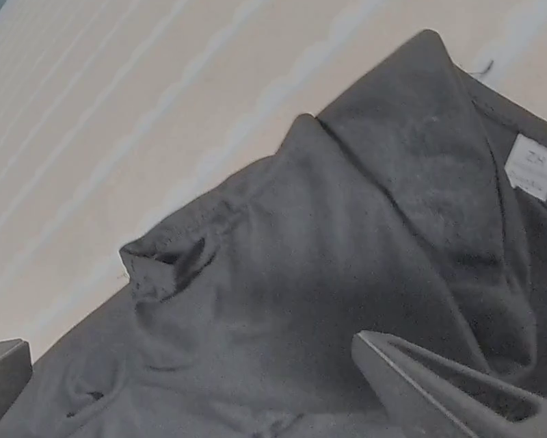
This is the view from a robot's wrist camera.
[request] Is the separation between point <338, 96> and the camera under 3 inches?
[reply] Nope
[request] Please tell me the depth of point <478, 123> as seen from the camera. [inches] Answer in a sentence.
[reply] Point <478, 123> sits about 6 inches away.
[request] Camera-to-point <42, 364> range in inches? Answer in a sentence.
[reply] That's 9 inches.
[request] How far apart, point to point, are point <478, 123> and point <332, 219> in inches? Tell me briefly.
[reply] Around 3 inches, point to point.
